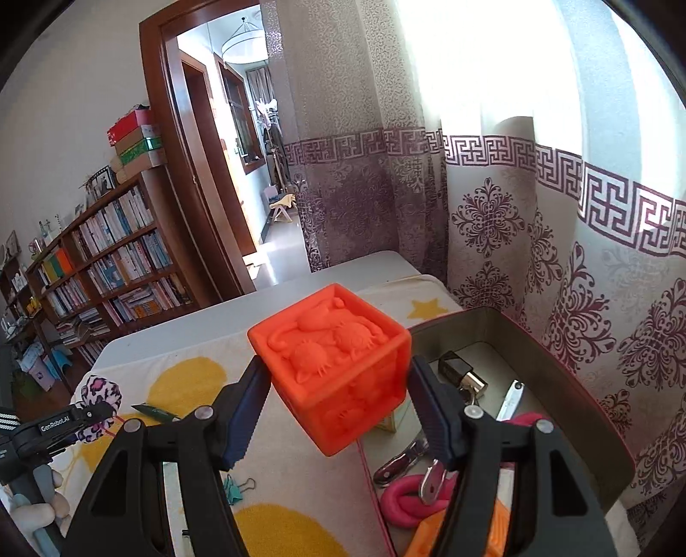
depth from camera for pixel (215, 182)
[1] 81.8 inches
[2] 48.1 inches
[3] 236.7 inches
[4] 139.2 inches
[1]
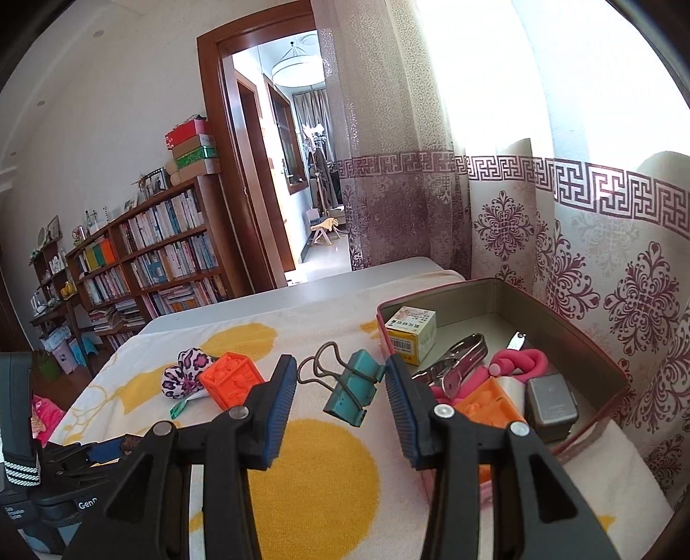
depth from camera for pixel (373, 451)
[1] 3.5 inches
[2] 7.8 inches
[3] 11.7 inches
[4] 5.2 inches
[2]
